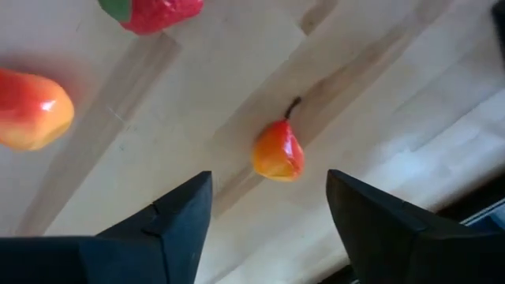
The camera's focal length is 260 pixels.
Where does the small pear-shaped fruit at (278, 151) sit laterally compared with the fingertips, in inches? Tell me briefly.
Maybe 0.2 inches to the right.
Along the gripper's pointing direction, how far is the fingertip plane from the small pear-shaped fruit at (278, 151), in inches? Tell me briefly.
1.6 inches in the pointing direction.
